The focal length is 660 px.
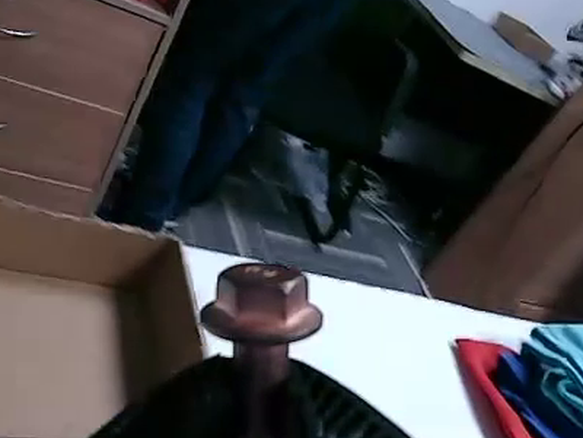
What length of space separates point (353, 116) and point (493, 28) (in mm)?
1152

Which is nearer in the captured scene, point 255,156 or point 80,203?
point 80,203

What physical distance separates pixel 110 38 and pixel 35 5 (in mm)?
135

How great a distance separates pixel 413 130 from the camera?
2.643 meters

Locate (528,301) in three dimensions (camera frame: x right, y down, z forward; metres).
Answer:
(0.793, 0.276, 2.198)

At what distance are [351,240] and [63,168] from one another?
126.4cm

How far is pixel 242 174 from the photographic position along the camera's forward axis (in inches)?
93.77

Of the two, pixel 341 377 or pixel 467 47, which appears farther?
pixel 467 47

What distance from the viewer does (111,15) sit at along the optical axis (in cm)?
121.3

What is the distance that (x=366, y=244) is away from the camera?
2.444 metres

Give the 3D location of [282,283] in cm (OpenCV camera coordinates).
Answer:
(-0.2, 1.2, 11.9)

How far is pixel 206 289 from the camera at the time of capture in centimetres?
47.8

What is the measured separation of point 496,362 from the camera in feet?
1.894

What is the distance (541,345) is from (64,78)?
101.6cm

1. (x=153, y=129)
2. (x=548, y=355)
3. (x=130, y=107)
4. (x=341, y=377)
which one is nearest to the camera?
(x=341, y=377)

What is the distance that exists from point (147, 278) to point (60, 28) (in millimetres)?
918

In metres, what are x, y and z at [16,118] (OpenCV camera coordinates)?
(-0.524, -0.189, 1.274)

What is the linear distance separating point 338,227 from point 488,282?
1.810 ft

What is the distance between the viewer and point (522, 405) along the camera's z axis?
52.5 cm

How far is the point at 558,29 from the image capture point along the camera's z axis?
3.002 m

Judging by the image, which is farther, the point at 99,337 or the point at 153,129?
the point at 153,129

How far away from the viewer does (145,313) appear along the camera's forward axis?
1.377 ft

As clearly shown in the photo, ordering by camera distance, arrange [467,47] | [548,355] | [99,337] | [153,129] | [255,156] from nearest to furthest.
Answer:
[99,337], [548,355], [153,129], [467,47], [255,156]
